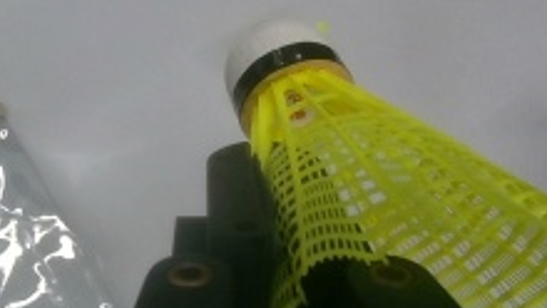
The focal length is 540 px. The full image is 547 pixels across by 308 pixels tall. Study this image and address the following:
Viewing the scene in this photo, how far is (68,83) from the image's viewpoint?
1.161 ft

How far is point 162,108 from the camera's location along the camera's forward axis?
371 mm

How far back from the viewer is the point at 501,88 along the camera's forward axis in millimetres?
477

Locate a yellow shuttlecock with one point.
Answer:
[374,194]

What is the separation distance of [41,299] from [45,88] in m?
0.139

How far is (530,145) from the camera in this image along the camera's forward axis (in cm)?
46.6

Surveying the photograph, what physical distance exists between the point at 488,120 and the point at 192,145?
247mm

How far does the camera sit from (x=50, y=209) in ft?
1.058

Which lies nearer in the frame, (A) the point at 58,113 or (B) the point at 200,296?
(B) the point at 200,296

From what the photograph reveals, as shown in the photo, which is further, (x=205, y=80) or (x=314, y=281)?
(x=205, y=80)

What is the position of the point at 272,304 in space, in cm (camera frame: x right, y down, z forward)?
(0.0, 2.3, 8.3)

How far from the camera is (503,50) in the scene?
0.492 meters

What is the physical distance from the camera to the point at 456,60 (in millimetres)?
471

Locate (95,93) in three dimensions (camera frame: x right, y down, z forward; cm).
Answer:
(-12.2, -4.2, 35.8)

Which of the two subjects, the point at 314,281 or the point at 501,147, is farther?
the point at 501,147

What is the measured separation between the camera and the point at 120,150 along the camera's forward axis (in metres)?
0.351

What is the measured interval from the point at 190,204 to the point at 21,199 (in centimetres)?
10.7

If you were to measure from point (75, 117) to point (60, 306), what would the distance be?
123 millimetres
